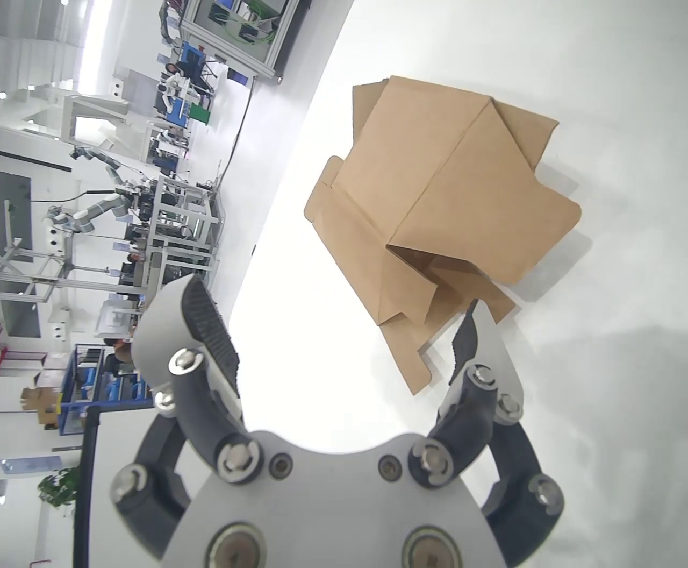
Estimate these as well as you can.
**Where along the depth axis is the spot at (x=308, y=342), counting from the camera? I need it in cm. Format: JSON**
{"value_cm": 29.0}

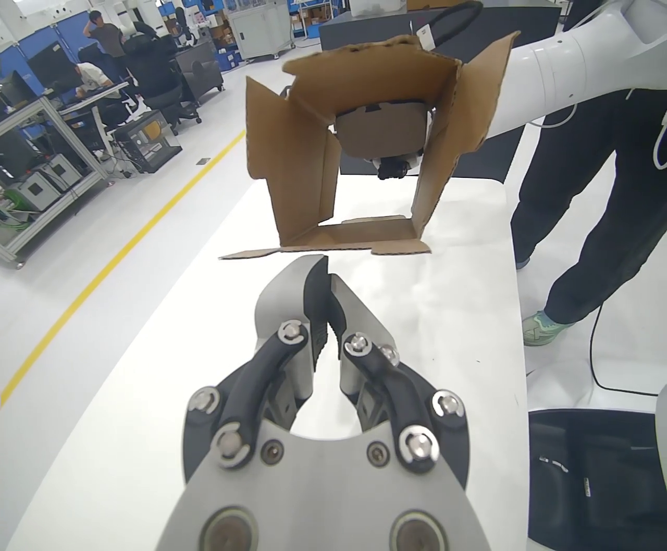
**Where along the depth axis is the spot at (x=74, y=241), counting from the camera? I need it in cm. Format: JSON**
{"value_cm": 196.3}

